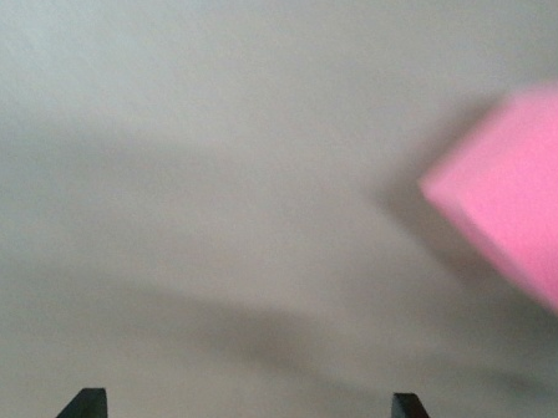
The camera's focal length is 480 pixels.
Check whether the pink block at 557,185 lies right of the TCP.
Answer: Yep.
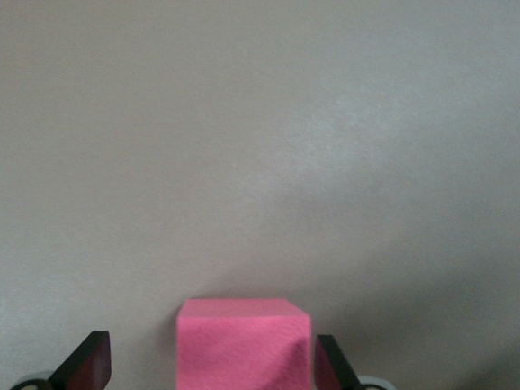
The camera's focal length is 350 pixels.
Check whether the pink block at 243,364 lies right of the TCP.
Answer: Yep.
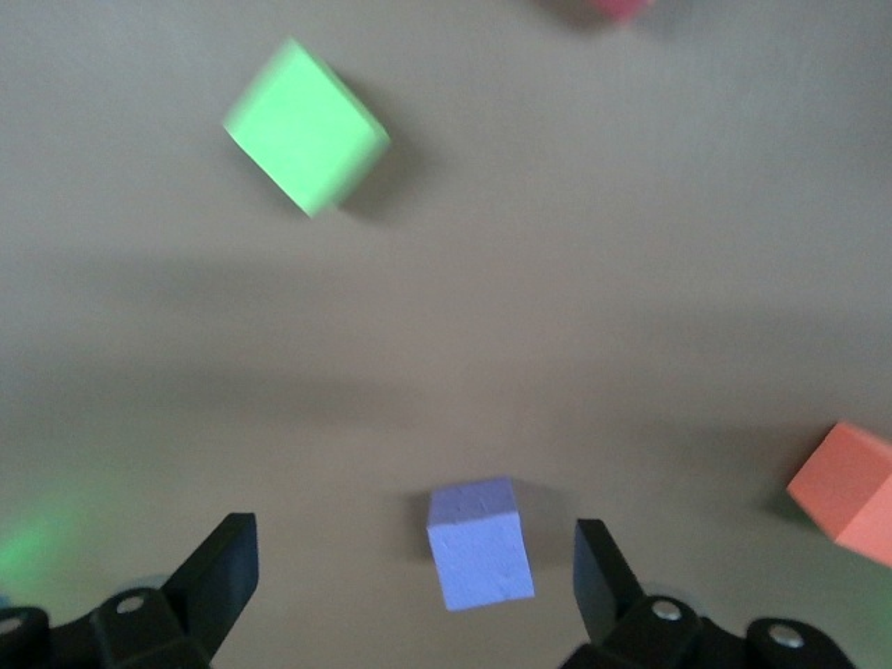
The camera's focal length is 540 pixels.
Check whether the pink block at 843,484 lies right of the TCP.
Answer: Yep.
